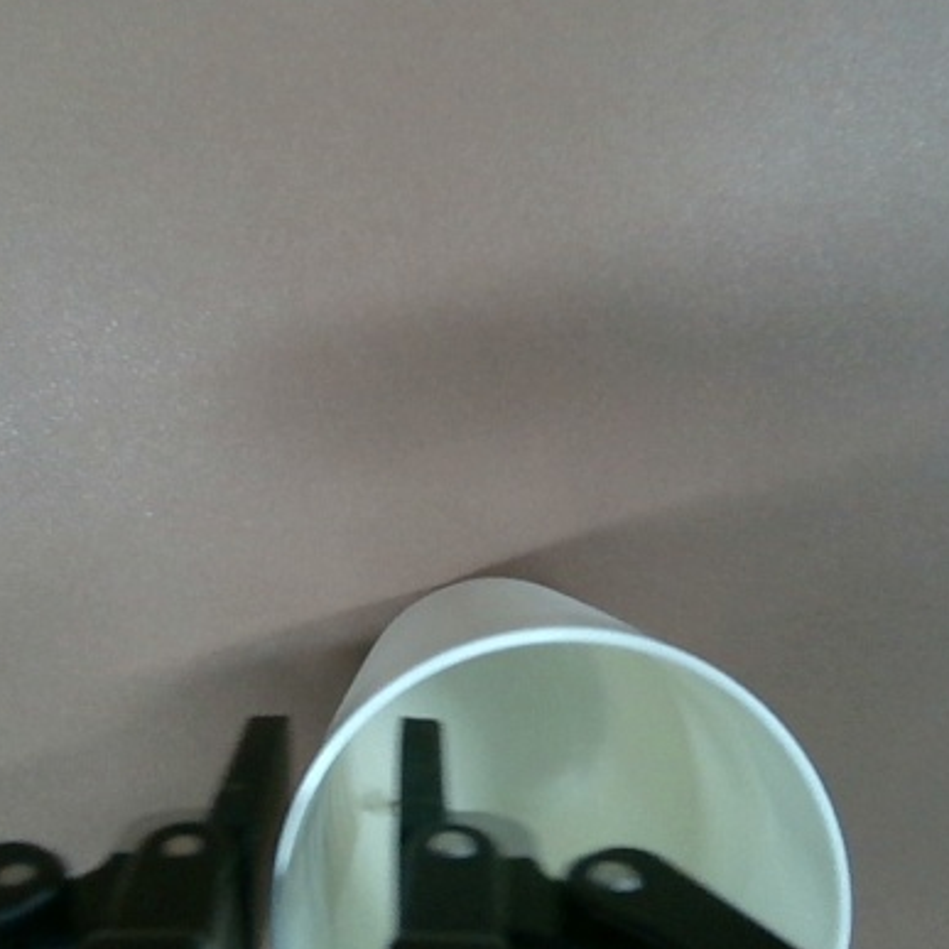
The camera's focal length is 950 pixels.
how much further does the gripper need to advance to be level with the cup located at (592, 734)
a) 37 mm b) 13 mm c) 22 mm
a)
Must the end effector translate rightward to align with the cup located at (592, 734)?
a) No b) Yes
b)
